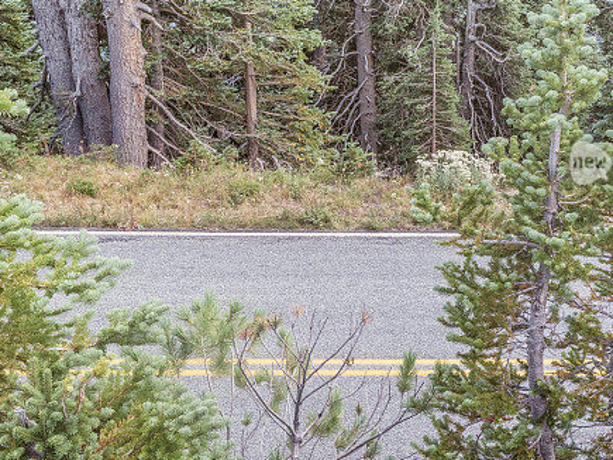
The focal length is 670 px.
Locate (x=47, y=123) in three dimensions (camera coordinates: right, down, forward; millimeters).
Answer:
(-6467, -2678, 16636)

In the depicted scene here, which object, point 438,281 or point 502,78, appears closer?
point 438,281

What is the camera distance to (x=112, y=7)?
533 inches

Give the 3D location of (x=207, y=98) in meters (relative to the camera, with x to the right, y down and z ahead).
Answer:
(-2.45, -3.29, 16.45)

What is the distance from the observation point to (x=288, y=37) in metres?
15.6

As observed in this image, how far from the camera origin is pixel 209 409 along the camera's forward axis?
3.50 meters

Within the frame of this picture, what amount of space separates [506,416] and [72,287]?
110 inches

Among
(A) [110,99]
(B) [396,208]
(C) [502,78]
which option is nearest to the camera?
(B) [396,208]

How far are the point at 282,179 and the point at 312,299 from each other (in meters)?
5.28

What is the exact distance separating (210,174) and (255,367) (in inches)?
271

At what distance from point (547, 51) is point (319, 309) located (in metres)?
5.23

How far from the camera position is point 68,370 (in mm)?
3289

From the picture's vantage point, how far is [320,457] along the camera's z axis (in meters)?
6.22

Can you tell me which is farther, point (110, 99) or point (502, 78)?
point (502, 78)

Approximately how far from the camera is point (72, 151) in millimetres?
15588

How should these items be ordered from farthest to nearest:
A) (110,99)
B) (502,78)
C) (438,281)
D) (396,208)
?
(502,78) → (110,99) → (396,208) → (438,281)

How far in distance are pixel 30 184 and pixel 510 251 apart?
10.5m

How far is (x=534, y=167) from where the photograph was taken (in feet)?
13.2

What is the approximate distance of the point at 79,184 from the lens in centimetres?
1233

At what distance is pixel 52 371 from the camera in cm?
333

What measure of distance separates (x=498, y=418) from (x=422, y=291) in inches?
189

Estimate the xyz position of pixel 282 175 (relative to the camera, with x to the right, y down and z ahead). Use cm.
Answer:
(-49, -114, 1374)

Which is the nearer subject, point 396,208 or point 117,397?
point 117,397
